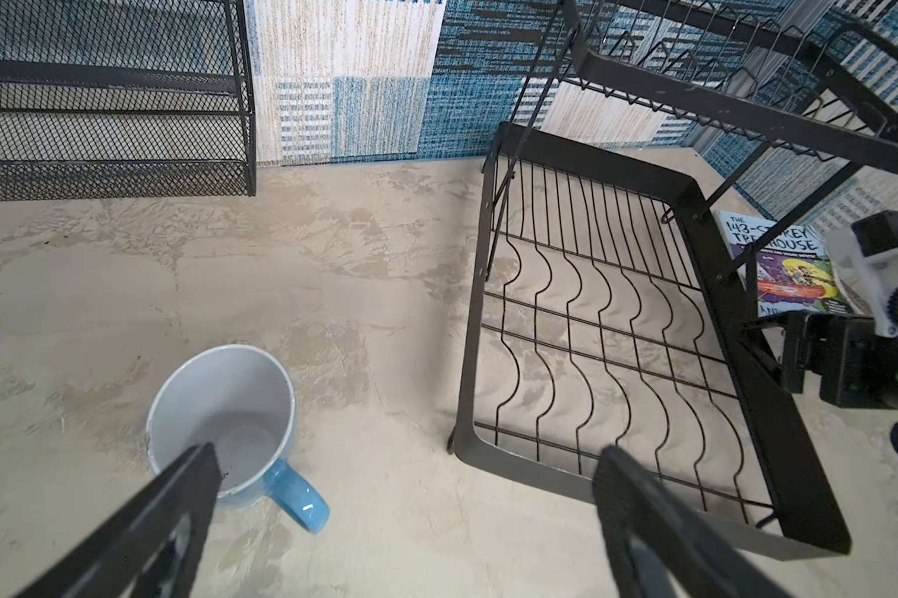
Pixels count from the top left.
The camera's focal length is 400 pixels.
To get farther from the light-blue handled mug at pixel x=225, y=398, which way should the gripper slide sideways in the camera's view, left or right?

right

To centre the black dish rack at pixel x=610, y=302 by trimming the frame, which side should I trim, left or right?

left

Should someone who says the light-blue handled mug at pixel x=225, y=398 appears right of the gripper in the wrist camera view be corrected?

yes

